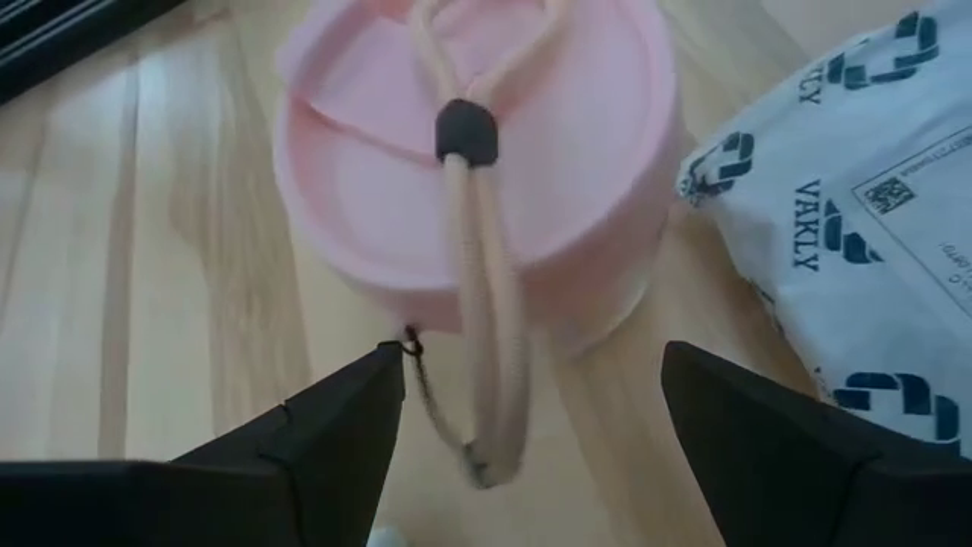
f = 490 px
Operator: Which way along the left-right axis of the frame is the hand from the white printed packet?
Robot: left
Operator: Would the gripper have to move left to line up with the pink-lidded jar?
Robot: yes
Operator: Would the fingertips stop short of the white printed packet with the gripper advancing 50 millimeters?
Robot: no
Operator: Can you tell me whether the gripper should move up or down in the image to get away from the white printed packet?
Robot: down
